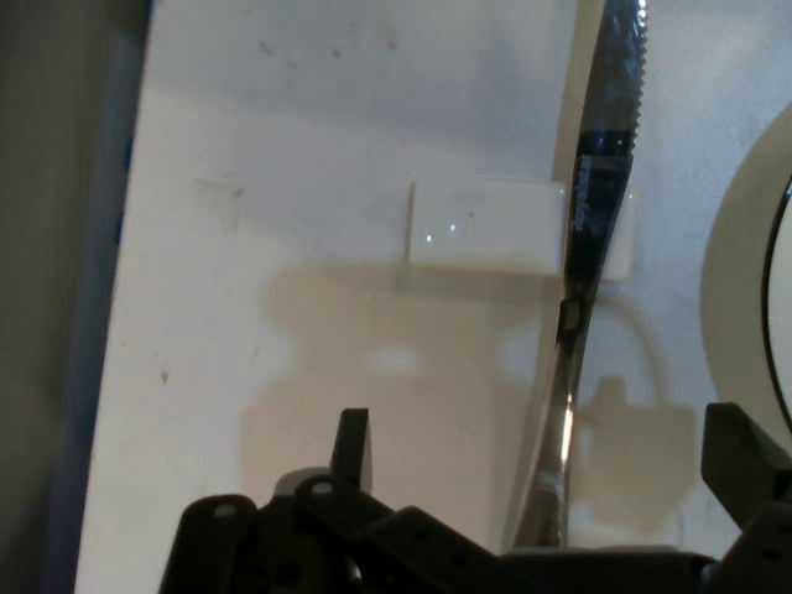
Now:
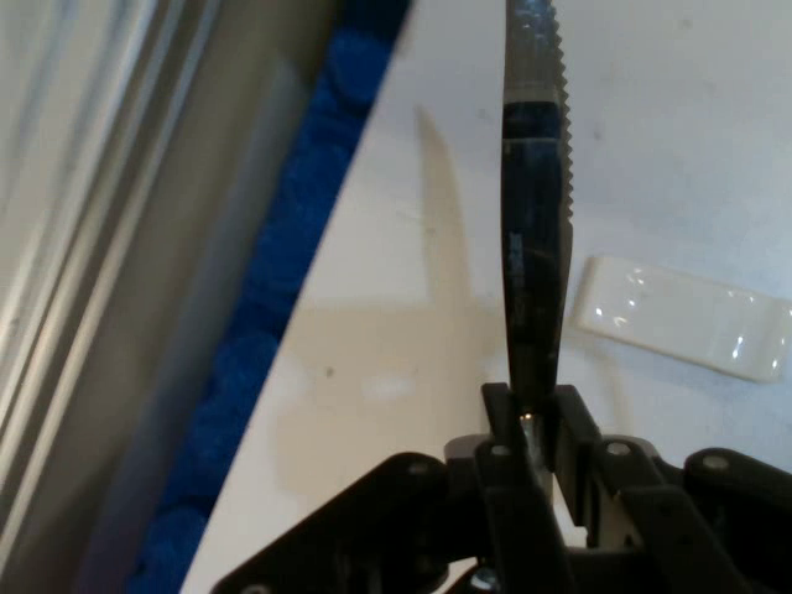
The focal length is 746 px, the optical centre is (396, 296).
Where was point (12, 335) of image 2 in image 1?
out of view
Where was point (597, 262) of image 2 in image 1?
[415, 188]
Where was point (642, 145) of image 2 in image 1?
[439, 44]
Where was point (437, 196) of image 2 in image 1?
[234, 149]
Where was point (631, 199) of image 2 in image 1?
[441, 108]
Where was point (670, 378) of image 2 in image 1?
[521, 294]
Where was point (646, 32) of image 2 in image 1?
out of view
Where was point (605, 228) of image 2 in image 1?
[420, 146]
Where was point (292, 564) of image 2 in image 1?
on the gripper
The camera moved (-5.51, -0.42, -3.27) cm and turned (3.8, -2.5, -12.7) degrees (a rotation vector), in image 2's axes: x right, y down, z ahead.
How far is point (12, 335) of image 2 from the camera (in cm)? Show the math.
Match in image 1: out of view, so can't triangulate
Estimated depth ≈ 40.1 cm
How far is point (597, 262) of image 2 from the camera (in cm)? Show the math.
Match in image 1: (415, 188)
Lens distortion: small
With the camera's turn undone = (415, 188) rotated by (-3.8, 2.5, 12.7) degrees = (465, 248)
Parallax in x = 465 - 597 = -132 px
Pixels from centre = 465 - 396 = 69 px
Depth = (focal length · move right - pixels from centre · move ahead) / parallax = (746 · (-5.51) - 69 · (-3.27)) / (-132) = (-4110.46 - (-225.63)) / (-132) = -3884.83 / (-132) = 29.4 cm
